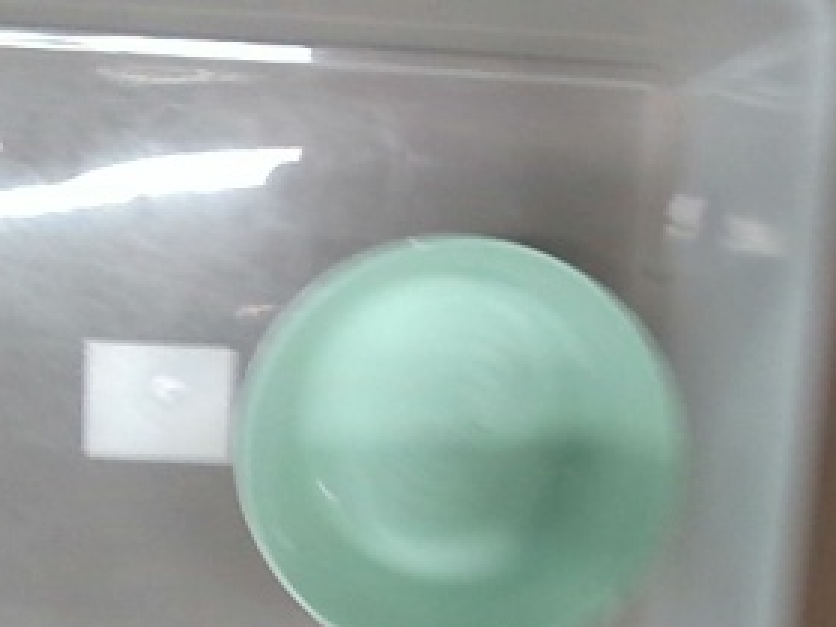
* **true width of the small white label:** 0.05 meters
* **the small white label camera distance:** 0.36 meters
